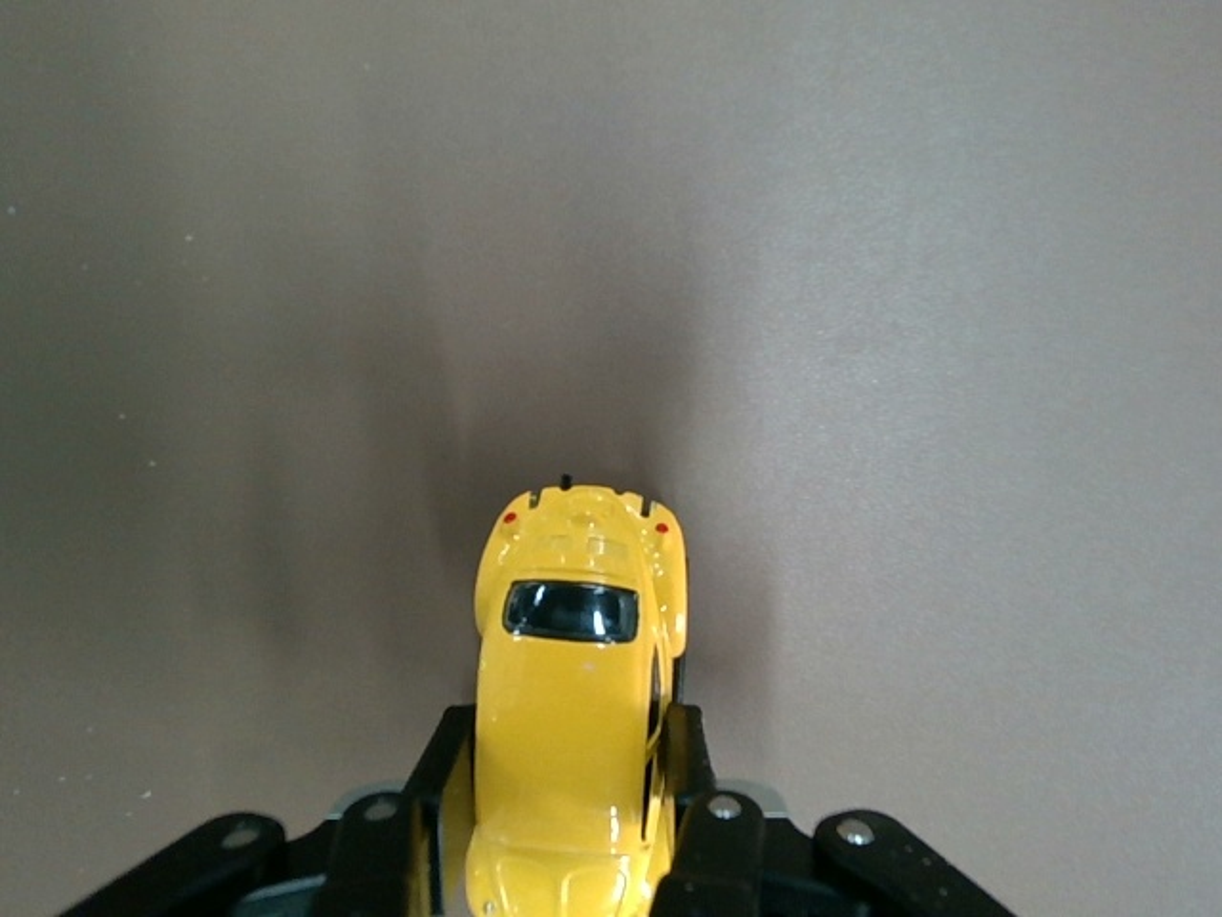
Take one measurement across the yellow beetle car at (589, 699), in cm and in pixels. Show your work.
Actual size ≈ 3.9 cm
Edge pixels: (478, 695), (669, 702)
Size in pixels = √((669 − 478)² + (702 − 695)²) = 191 px
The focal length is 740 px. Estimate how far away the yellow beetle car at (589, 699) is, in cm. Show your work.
Distance from the camera = focal length × actual size ÷ size in pixels = 740 × 3.9 ÷ 191 = 15.1 cm
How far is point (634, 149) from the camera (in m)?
0.164
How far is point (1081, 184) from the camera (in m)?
0.161
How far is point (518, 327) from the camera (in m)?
0.173
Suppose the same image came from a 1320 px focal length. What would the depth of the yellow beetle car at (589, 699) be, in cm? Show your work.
Distance from the camera = focal length × actual size ÷ size in pixels = 1320 × 3.9 ÷ 191 = 27.0 cm
